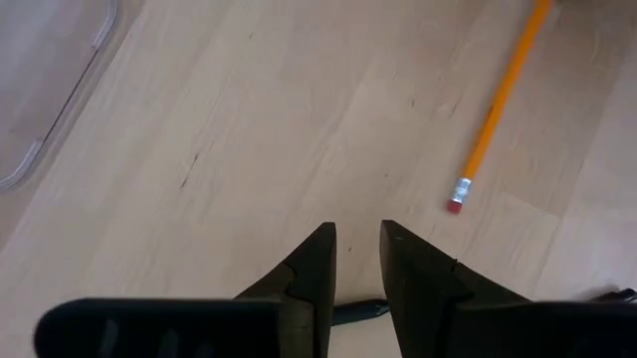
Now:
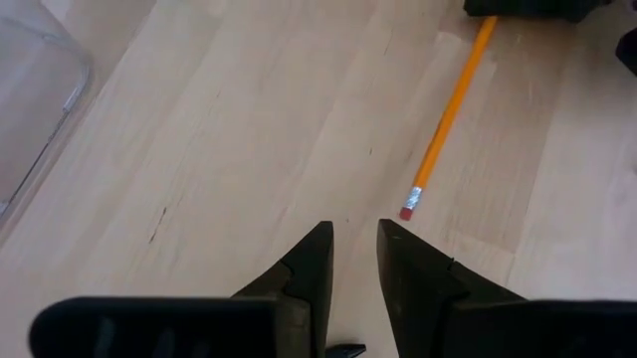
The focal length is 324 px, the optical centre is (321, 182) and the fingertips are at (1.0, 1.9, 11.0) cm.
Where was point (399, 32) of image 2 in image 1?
out of view
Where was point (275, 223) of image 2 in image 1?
[308, 177]
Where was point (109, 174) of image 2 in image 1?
[141, 117]
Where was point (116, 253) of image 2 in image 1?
[149, 197]
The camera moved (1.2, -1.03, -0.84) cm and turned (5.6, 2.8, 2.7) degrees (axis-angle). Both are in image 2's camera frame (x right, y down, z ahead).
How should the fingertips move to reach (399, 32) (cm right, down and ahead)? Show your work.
Match in image 1: out of view, so can't triangulate
Estimated depth ≈ 22.6 cm
Right of the camera = (x - centre x) · depth / focal length = (399 - 321) · 22.6 / 324 = 5.4 cm
Down from the camera = (y - centre y) · depth / focal length = (32 - 182) · 22.6 / 324 = -10.5 cm
From the fingertips = (right, down, depth) - fingertips = (5.4, -10.5, 22.6) - (1.0, 1.9, 11.0) = (4.4, -12.4, 11.6) cm
Between the fingers? no
